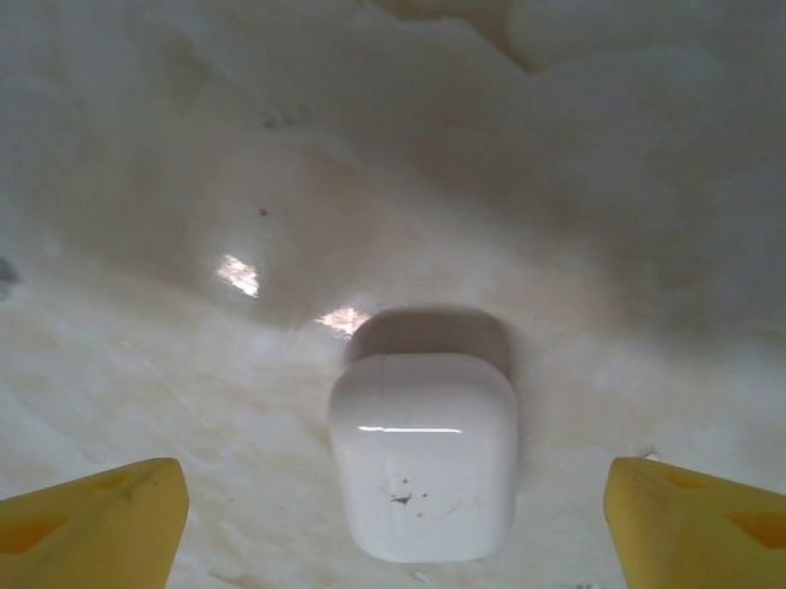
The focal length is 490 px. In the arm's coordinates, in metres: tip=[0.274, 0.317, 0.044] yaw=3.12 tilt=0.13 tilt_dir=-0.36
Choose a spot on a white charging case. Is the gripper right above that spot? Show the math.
White charging case: pixel (424, 423)
Going straight down, the gripper lands at: (404, 431)
Error right in the image ~ 0.004 m
Error up in the image ~ 0.001 m
Image right, in the arm's axes = (cos(yaw), sin(yaw)) = (cos(3.12), sin(3.12)) = (-1.000, 0.022)
Image up, in the arm's axes = (-sin(yaw), cos(yaw)) = (-0.022, -1.000)
Move = error right * image right + error up * image up = 0.004 * (-1.000, 0.022) + 0.001 * (-0.022, -1.000) = (-0.004, -0.001) m
Target = tip + move = (0.274, 0.317) + (-0.004, -0.001) = (0.270, 0.316) m
Distance to move = sqrt((-0.004)**2 + (-0.001)**2) = 0.004 m
Lined up (within 0.02 m)? 0.004 < 0.02, so yes
